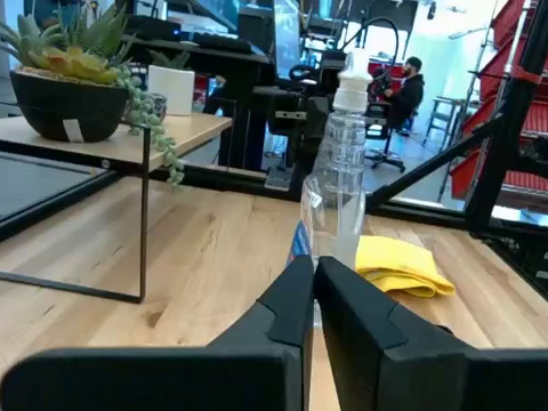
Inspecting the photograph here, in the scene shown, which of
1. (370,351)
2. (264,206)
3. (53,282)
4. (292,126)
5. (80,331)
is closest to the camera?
(370,351)

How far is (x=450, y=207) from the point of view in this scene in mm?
813

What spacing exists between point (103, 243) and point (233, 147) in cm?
62.4

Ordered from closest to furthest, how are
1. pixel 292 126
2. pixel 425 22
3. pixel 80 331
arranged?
pixel 80 331 → pixel 292 126 → pixel 425 22

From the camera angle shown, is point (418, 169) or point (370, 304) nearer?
point (370, 304)

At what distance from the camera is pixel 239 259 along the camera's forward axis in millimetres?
496

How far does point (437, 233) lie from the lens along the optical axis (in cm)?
71.2

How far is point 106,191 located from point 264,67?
0.619 metres

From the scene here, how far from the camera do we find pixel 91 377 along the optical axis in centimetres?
3.5

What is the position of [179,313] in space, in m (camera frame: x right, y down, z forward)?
(-0.094, 0.108, 0.372)

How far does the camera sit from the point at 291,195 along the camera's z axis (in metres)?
0.761

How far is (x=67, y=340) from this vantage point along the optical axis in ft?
1.041

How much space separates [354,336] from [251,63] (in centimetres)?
107.1

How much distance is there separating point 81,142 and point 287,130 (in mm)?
314

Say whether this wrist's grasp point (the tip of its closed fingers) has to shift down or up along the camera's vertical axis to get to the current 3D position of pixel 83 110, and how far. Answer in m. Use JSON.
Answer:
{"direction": "up", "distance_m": 0.109}

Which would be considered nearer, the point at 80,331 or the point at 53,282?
the point at 80,331

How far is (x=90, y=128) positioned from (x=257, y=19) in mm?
1040

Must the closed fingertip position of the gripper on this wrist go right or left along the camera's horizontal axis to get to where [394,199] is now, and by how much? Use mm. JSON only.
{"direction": "right", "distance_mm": 253}

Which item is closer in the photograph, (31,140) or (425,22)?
(31,140)

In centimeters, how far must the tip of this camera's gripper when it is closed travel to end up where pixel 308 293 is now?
3.1

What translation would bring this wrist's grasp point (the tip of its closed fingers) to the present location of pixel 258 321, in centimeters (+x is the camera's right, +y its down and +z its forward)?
(-1.6, 0.0, -4.3)

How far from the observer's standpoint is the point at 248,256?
1.661ft

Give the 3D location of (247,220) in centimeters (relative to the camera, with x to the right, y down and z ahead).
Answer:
(-4.5, 2.6, 62.7)

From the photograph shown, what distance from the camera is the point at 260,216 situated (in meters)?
0.653

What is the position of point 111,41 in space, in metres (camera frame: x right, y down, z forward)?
(-0.164, -0.165, 0.376)

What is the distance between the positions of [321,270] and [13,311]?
36.2cm

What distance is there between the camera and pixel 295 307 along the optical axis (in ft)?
0.235
